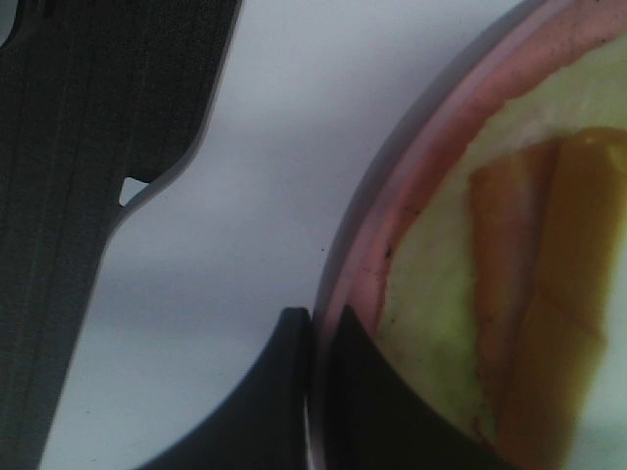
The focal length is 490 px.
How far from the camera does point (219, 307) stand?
9.40 inches

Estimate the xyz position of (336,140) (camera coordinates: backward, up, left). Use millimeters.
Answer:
(-217, 33, -10)

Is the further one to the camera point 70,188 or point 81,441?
point 70,188

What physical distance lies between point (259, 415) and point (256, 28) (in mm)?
157

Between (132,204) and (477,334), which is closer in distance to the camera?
(477,334)

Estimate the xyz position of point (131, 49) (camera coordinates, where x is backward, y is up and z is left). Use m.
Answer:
(-0.886, 0.299, 0.326)

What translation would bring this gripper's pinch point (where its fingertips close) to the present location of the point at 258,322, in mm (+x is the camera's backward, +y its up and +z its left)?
(-128, -23, 28)

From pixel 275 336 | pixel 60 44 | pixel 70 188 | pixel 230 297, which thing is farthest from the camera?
pixel 70 188

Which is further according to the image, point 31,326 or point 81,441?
point 31,326

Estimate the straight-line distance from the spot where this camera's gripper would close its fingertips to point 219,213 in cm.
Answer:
11.2

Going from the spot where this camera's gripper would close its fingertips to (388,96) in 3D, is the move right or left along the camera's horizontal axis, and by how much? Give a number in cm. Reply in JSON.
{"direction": "right", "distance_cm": 3.3}

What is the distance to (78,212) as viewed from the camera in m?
0.973

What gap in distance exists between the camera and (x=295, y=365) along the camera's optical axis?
0.088 m

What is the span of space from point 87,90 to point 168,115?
0.143m

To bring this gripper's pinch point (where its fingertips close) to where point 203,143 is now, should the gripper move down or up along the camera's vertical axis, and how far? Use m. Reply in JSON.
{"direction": "up", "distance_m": 0.062}

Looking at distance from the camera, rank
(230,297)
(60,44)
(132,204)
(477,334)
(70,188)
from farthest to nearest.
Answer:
(70,188)
(60,44)
(230,297)
(132,204)
(477,334)

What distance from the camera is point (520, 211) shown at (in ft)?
0.386

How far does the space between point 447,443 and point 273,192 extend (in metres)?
0.165

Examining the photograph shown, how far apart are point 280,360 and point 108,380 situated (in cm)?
18.6

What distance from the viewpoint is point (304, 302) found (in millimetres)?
250

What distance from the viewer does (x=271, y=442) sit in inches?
2.56

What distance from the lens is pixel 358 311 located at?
0.385 feet

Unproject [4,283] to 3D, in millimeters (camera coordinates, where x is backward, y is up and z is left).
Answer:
(-993, -136, 620)

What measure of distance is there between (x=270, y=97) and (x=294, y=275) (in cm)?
8.8

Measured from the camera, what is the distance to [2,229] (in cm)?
95.1

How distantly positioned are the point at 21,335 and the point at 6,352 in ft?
0.170

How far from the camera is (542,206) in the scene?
11.7 centimetres
